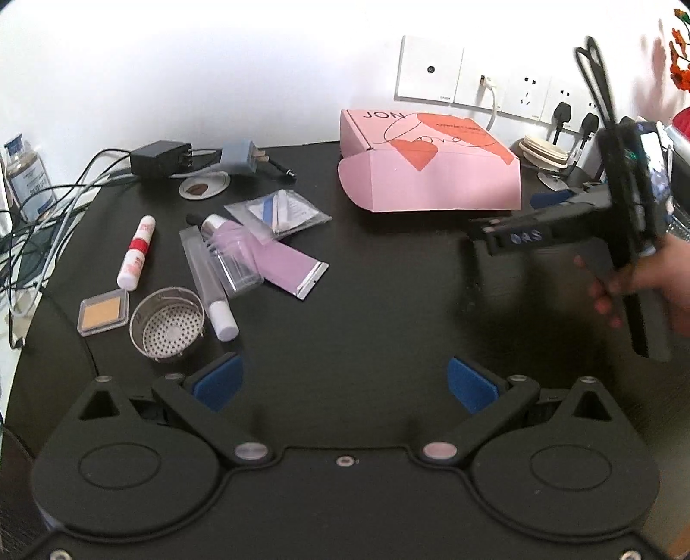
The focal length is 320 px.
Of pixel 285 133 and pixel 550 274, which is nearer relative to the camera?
pixel 550 274

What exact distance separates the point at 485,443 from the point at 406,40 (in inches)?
16.70

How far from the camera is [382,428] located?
168 millimetres

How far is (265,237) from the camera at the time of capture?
0.244 metres

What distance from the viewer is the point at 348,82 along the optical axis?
0.355m

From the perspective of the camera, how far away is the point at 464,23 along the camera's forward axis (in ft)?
0.988

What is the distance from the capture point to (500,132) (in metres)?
0.428

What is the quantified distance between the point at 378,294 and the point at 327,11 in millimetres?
333

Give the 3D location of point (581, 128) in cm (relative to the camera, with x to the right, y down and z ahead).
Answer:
(43.0, -27.8, 42.1)

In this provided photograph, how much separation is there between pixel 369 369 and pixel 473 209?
7.60 inches

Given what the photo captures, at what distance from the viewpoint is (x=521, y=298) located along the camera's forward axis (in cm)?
24.0

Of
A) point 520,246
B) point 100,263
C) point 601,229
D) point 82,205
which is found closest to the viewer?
point 601,229

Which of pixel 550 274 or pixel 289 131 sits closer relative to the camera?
pixel 550 274

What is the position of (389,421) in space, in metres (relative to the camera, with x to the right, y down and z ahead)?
(0.025, 0.080, 0.171)

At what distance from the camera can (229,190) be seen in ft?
1.014

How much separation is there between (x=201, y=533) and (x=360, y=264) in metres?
0.225

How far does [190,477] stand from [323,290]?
0.616 feet

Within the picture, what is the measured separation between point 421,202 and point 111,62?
1.384 feet

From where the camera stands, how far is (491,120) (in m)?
0.376

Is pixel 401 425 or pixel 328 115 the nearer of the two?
pixel 401 425

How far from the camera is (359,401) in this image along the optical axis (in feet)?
0.584

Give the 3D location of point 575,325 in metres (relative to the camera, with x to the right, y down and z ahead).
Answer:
(0.198, 0.039, 0.225)

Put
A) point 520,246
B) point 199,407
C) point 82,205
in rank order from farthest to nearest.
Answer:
point 82,205, point 520,246, point 199,407
